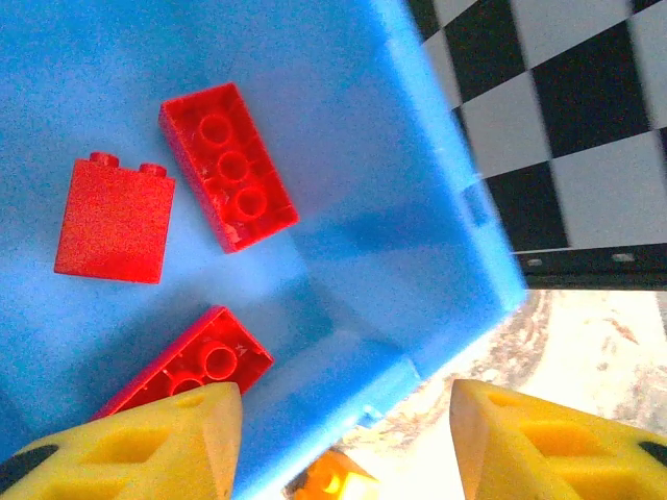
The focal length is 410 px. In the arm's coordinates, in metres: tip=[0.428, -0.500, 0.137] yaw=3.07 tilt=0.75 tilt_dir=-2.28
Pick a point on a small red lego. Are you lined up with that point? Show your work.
Small red lego: pixel (210, 129)
Going straight down, the gripper lands at: (243, 361)
Offset right in the image ≈ -0.018 m
Offset up in the image ≈ 0.094 m
Image right, in the arm's axes = (cos(yaw), sin(yaw)) = (cos(3.07), sin(3.07)) = (-0.997, 0.072)
Image up, in the arm's axes = (-sin(yaw), cos(yaw)) = (-0.072, -0.997)
Move = offset right * image right + offset up * image up = -0.018 * (-0.997, 0.072) + 0.094 * (-0.072, -0.997) = (0.011, -0.095) m
Goal = tip + move = (0.428, -0.500) + (0.011, -0.095) = (0.439, -0.595) m
Length of the move = sqrt(0.011^2 + (-0.095)^2) = 0.096 m
Lined up (within 0.02 m)? 0.096 >= 0.02, so no
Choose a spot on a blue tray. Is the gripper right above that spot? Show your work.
Blue tray: pixel (362, 297)
Going straight down, the gripper lands at: (243, 361)
Offset right in the image ≈ 0.044 m
Offset up in the image ≈ 0.026 m
Image right, in the arm's axes = (cos(yaw), sin(yaw)) = (cos(3.07), sin(3.07)) = (-0.997, 0.072)
Image up, in the arm's axes = (-sin(yaw), cos(yaw)) = (-0.072, -0.997)
Move = offset right * image right + offset up * image up = 0.044 * (-0.997, 0.072) + 0.026 * (-0.072, -0.997) = (-0.046, -0.023) m
Goal = tip + move = (0.428, -0.500) + (-0.046, -0.023) = (0.382, -0.523) m
Length of the move = sqrt((-0.046)^2 + (-0.023)^2) = 0.051 m
Lined up (within 0.02 m)? 0.051 >= 0.02, so no
